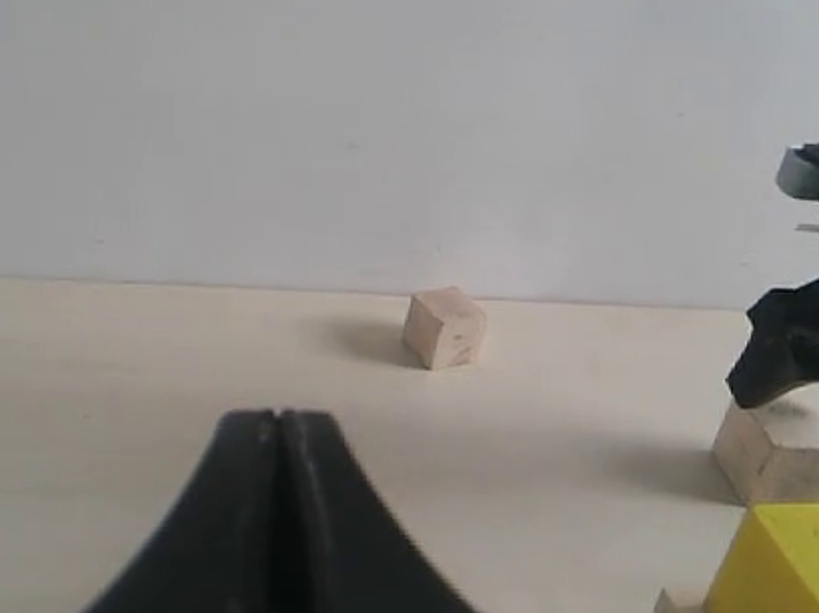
To place the small wood cube at (x=447, y=321) at the yellow cube at (x=815, y=587), which direction across the image would it travel, left or right?
Right
On screen, must the yellow cube at (x=815, y=587) move down or up to reach the small wood cube at (x=447, y=321)?
Up
Would getting the yellow cube at (x=815, y=587) to the small wood cube at (x=447, y=321) involve moving it closer to the camera or farther from the camera?
Farther
Is the small wood cube at (x=447, y=321) more than 9 centimetres wide? (Y/N)
N
